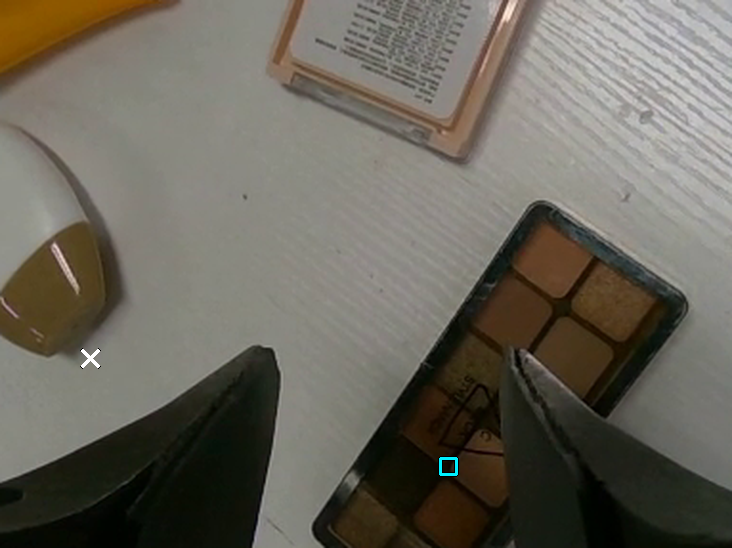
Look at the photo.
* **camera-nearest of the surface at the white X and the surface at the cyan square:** The surface at the cyan square.
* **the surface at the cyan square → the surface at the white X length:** 143 mm.
